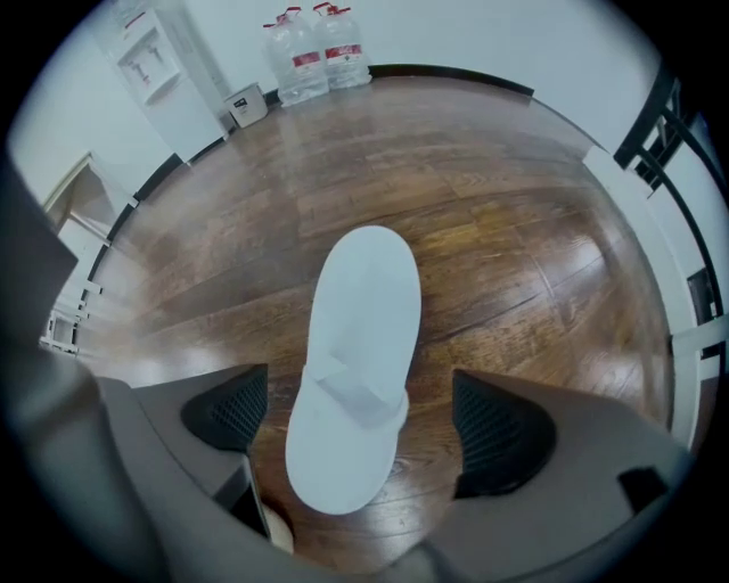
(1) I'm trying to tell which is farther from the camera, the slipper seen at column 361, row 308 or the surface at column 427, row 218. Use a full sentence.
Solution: Comparing how far the slipper seen at column 361, row 308 and the surface at column 427, row 218 are from the camera, the farther is the surface at column 427, row 218.
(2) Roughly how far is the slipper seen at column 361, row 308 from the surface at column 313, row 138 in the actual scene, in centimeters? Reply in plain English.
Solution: Straight-line distance, the slipper seen at column 361, row 308 to the surface at column 313, row 138: 48.1 cm.
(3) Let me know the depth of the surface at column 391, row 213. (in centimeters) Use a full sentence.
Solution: The range from the camera to the surface at column 391, row 213 is 24.0 cm.
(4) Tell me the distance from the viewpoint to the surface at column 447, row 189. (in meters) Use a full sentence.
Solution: The surface at column 447, row 189 sits 0.246 m from the camera.
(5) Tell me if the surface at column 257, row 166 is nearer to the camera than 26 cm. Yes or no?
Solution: No
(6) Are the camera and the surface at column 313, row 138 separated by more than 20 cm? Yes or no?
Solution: Yes
